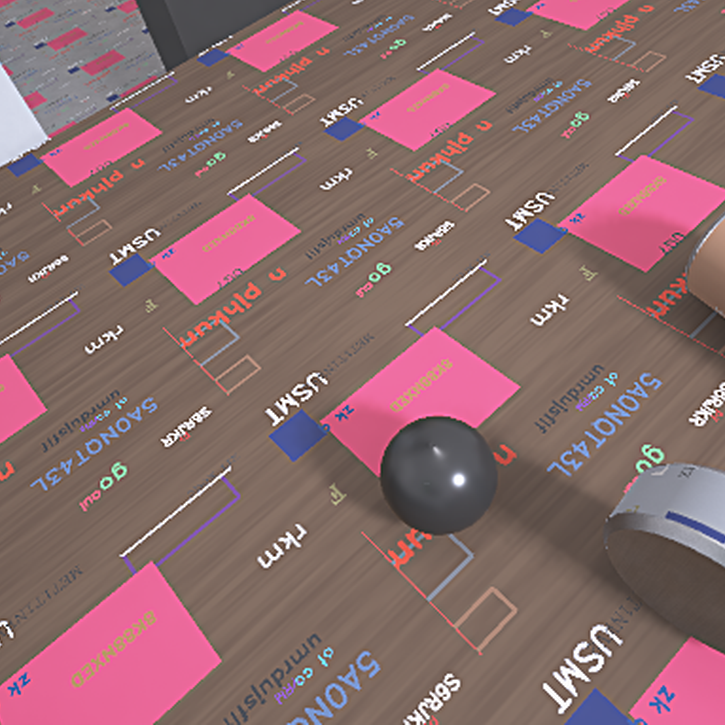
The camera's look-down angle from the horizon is 51 degrees.
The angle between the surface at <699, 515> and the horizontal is 18 degrees.
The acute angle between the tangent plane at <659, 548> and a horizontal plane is 90 degrees.
